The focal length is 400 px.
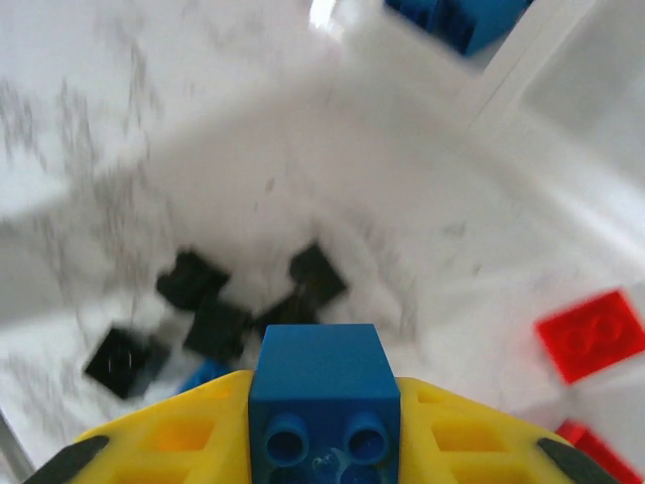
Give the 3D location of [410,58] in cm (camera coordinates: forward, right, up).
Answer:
(21.8, 4.9, 10.3)

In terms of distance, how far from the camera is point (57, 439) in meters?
0.23

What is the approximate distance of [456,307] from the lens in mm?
227

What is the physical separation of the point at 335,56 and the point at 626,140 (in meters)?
0.19

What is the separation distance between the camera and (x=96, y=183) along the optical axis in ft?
0.86

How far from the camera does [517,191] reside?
9.38 inches

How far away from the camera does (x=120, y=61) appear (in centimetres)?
28.4

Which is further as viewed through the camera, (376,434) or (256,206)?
(256,206)

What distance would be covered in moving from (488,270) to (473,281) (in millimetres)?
11

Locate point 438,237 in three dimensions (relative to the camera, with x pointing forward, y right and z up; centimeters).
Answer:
(23.6, 6.9, 0.5)

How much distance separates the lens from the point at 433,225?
238 mm

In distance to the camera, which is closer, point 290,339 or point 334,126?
point 290,339

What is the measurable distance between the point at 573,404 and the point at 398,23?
0.23 meters

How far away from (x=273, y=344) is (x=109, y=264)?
0.632 ft

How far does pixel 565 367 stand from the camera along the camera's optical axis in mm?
194

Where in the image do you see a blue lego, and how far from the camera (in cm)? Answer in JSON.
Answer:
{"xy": [323, 387], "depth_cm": 8.2}

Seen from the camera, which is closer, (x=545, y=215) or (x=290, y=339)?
(x=290, y=339)

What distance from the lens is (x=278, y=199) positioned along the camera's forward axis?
250 mm
